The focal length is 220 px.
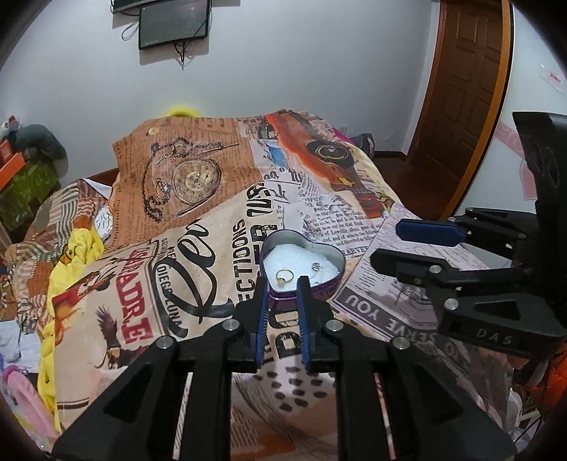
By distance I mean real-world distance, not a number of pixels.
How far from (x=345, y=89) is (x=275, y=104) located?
566 mm

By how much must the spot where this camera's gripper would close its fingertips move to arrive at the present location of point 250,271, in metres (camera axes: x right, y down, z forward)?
(-0.042, 0.019, 0.137)

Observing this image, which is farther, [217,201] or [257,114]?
[257,114]

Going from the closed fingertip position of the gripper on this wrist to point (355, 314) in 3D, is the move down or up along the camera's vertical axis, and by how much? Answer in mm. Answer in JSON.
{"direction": "down", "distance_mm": 63}

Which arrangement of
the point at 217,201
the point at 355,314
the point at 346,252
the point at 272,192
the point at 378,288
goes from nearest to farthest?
1. the point at 355,314
2. the point at 378,288
3. the point at 346,252
4. the point at 272,192
5. the point at 217,201

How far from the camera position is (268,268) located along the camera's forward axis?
24.7 centimetres

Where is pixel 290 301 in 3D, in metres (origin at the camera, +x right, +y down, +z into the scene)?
(0.007, 0.076, 0.216)

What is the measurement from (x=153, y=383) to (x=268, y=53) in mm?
1495

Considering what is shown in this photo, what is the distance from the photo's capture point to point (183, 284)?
24.8cm

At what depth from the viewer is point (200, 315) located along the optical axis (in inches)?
8.96

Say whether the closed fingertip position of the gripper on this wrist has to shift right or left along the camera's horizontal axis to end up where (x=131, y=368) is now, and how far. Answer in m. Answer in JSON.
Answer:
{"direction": "left", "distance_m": 0.051}

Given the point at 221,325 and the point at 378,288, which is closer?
the point at 221,325

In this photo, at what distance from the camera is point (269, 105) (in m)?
1.297

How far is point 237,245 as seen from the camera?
28.9 cm

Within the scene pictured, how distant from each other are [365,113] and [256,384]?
6.350 ft

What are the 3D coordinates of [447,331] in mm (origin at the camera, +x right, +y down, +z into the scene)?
(73, 47, 69)

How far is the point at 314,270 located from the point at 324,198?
0.171 meters

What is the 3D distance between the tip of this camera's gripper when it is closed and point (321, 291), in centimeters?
10.3

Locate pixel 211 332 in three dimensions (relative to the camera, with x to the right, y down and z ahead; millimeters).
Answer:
(-28, 39, 73)

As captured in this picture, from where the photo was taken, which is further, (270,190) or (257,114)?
(257,114)

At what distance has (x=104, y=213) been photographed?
0.474 metres

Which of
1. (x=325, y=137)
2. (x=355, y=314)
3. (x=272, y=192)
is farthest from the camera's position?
(x=325, y=137)

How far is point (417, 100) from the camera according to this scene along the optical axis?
1.562 metres

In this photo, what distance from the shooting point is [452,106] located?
122.6 cm

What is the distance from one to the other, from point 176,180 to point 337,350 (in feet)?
1.729

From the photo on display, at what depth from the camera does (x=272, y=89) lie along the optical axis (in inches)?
48.10

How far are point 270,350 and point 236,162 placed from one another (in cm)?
43.5
